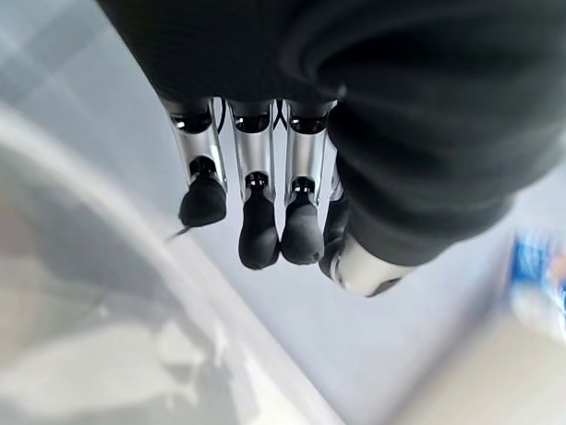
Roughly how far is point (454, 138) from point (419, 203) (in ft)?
0.063

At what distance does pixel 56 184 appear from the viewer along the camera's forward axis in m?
0.252

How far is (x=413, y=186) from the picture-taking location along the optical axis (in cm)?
6.5

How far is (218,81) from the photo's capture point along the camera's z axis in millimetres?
71

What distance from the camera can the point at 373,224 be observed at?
0.268 feet

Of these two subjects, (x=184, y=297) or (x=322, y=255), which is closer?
(x=322, y=255)

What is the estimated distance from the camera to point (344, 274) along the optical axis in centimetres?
11.8

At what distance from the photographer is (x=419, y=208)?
2.75 inches

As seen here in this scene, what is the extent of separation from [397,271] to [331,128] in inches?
2.18

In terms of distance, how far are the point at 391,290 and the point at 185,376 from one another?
0.584 feet

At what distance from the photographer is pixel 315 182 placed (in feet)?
0.476

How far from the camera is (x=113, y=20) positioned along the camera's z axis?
6.6 centimetres

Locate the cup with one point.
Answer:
[487,387]

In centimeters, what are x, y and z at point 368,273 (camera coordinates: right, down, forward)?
(3.2, 2.3, 10.5)

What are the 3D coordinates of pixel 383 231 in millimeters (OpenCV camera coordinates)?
(29, 6, 81)

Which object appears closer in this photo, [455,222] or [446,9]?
[446,9]

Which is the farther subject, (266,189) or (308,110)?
(266,189)

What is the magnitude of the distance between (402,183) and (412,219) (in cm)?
1.3
